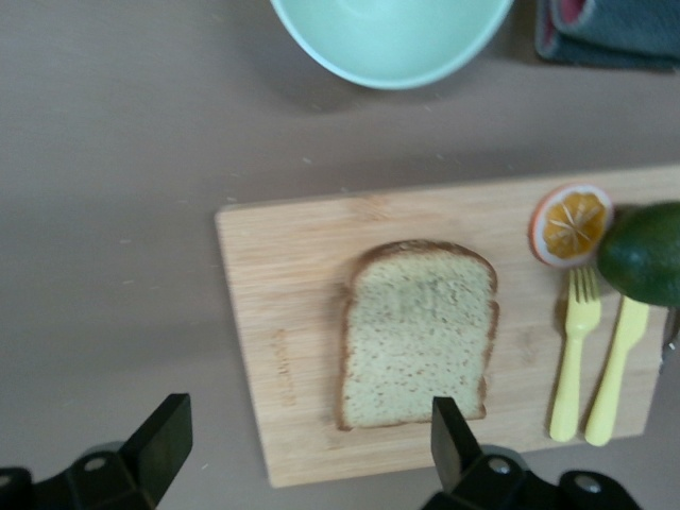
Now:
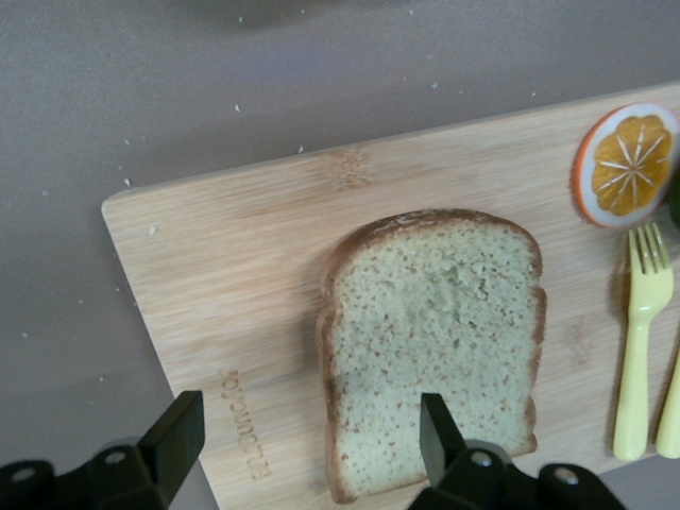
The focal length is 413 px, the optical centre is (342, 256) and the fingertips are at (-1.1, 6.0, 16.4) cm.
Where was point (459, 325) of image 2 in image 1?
[435, 319]
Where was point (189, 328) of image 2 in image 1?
[258, 297]
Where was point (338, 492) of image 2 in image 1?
[339, 421]
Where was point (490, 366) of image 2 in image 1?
[454, 350]
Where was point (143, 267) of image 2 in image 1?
[236, 255]
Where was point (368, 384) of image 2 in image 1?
[368, 350]
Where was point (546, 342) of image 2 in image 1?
[501, 341]
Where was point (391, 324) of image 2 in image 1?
[388, 312]
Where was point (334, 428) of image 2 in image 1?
[342, 376]
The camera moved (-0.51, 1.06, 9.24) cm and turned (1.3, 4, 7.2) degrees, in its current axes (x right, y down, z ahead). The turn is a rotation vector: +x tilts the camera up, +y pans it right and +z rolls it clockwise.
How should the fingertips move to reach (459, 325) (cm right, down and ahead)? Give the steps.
In image 1: (435, 319)
Lens distortion: small
Corrected for the turn = (435, 319) rotated by (-1.3, -4, -7.2) degrees = (413, 317)
Disparity in x = 413 − 459 = -46 px
Pixels from centre = 413 − 342 = 71 px
Depth = (focal length × move right − pixels from centre × move ahead) ÷ disparity = (413 × (-0.51) − 71 × 9.24) ÷ (-46) = (-210.63 − 656.04) ÷ (-46) = -866.67 ÷ (-46) = 18.8 cm
Right of the camera = (x − centre x) × depth ÷ focal length = (459 − 342) × 18.8 ÷ 413 = 5.3 cm
Down from the camera = (y − centre y) × depth ÷ focal length = (325 − 256) × 18.8 ÷ 413 = 3.1 cm
From the fingertips = (right, down, depth) − fingertips = (5.3, 3.1, 18.8) − (-1.1, 6.0, 16.4) = (6.4, -2.9, 2.4) cm
Would closing now pinch that exact spot? no
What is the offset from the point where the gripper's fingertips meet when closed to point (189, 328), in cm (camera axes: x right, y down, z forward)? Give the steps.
In image 1: (258, 297)
Lens distortion: small
Corrected for the turn = (258, 297) rotated by (-1.3, -4, -7.2) degrees = (234, 319)
Disparity in x = 234 − 189 = 45 px
Pixels from centre = 234 − 342 = -108 px
Depth = (focal length × move right − pixels from centre × move ahead) ÷ disparity = (413 × (-0.51) − (-108) × 9.24) ÷ 45 = (-210.63 − (-997.92)) ÷ 45 = 787.29 ÷ 45 = 17.5 cm
Right of the camera = (x − centre x) × depth ÷ focal length = (189 − 342) × 17.5 ÷ 413 = -6.5 cm
Down from the camera = (y − centre y) × depth ÷ focal length = (328 − 256) × 17.5 ÷ 413 = 3.1 cm
From the fingertips = (right, down, depth) − fingertips = (-6.5, 3.1, 17.5) − (-1.1, 6.0, 16.4) = (-5.4, -2.9, 1.1) cm
Would closing now pinch that exact spot? no
